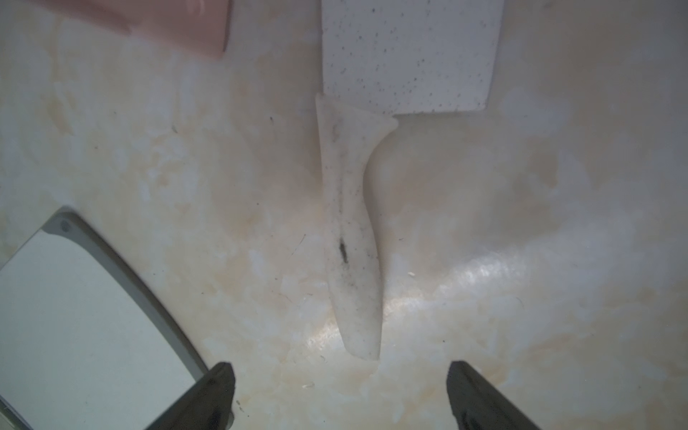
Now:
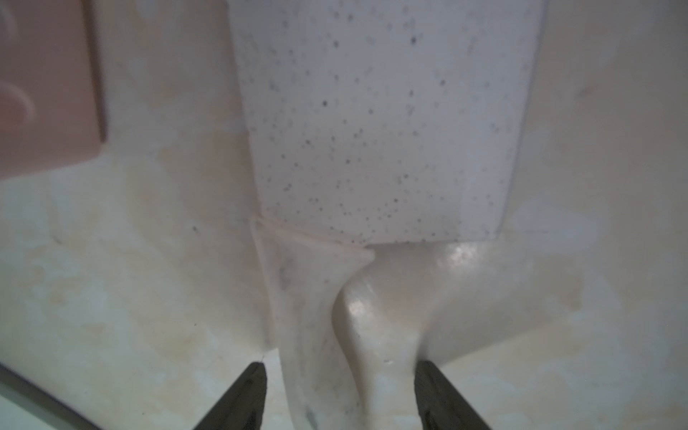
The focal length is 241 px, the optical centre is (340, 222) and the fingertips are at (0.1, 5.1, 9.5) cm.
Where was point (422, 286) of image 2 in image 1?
[432, 168]
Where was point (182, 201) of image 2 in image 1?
[266, 97]
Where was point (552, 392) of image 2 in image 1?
[541, 274]
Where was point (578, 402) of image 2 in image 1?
[564, 286]
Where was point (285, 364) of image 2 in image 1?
[328, 204]
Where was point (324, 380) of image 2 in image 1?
[355, 220]
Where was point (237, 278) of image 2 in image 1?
[294, 160]
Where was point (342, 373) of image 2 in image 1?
[367, 223]
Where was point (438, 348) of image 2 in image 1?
[443, 227]
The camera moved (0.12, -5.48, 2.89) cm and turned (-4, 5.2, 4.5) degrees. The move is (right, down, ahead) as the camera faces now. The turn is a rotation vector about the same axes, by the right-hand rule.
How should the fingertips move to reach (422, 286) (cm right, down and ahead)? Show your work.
In image 1: (432, 168)
Lens distortion: small
Without the rotation = (432, 168) rotated by (4, -5.2, -4.5) degrees = (404, 146)
Parallax in y = 146 - 286 = -140 px
Pixels from centre = 146 - 222 = -76 px
Depth = (focal length × move down - pixels from centre × move ahead) / parallax = (241 × (-5.48) - (-76) × 2.89) / (-140) = (-1320.68 - (-219.64)) / (-140) = -1101.04 / (-140) = 7.9 cm
Right of the camera ≈ 2.7 cm
Down from the camera ≈ 1.9 cm
From the fingertips = (right, down, depth) - fingertips = (2.7, 1.9, 7.9) - (0.1, 5.1, 9.5) = (2.6, -3.2, -1.6) cm
Would the fingertips close on that exact spot? no
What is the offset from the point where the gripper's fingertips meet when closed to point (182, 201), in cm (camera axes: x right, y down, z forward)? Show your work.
In image 1: (266, 97)
Lens distortion: small, but non-square pixels can throw off triangulation
Estimated depth ≈ 7.9 cm
Right of the camera = (x - centre x) × depth / focal length = (182 - 340) × 7.9 / 241 = -5.2 cm
Down from the camera = (y - centre y) × depth / focal length = (201 - 222) × 7.9 / 241 = -0.7 cm
From the fingertips = (right, down, depth) - fingertips = (-5.2, -0.7, 7.9) - (0.1, 5.1, 9.5) = (-5.3, -5.8, -1.6) cm
Would the fingertips close on that exact spot? no
